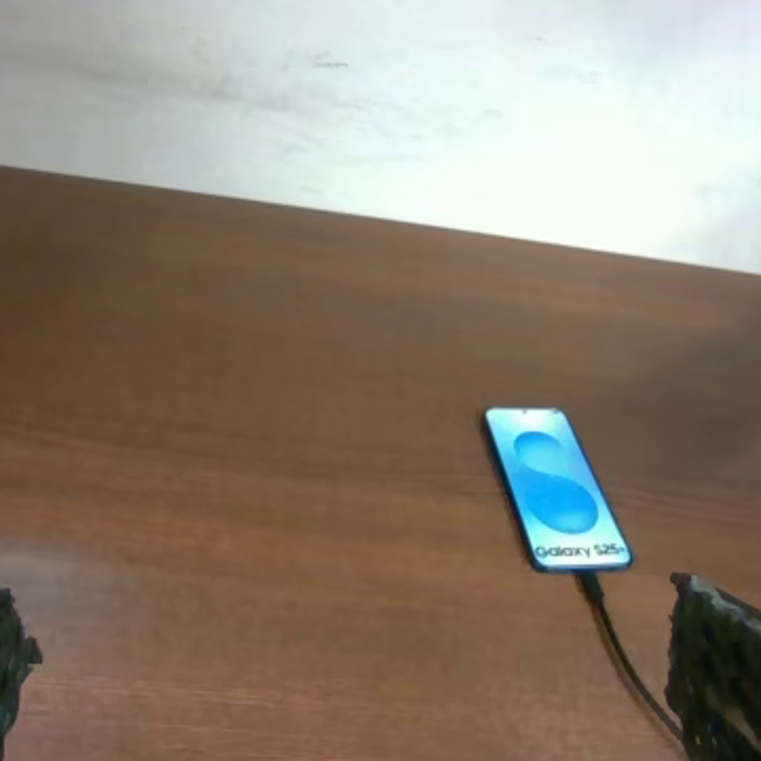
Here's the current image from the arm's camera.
the phone left or right of hand: right
the phone forward offset from fingertips along the tool axis (cm): 34
